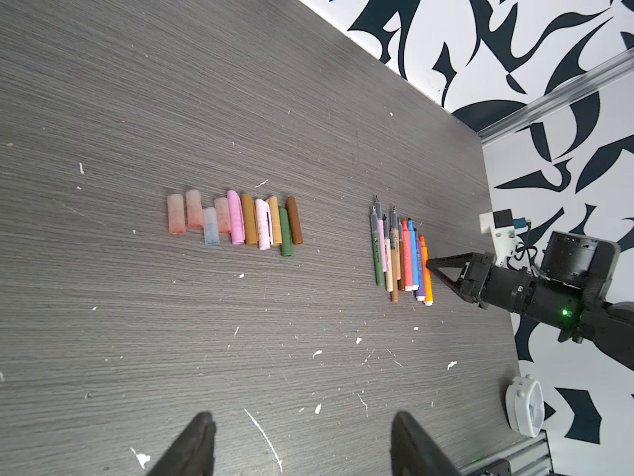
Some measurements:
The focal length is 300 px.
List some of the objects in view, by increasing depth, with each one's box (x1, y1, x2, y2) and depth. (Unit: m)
pink pen: [227, 190, 245, 245], 0.344 m
brown chalk stick: [241, 193, 258, 246], 0.357 m
pink pen: [255, 199, 273, 250], 0.366 m
green pen: [278, 207, 293, 257], 0.378 m
brown chalk stick: [285, 196, 303, 245], 0.391 m

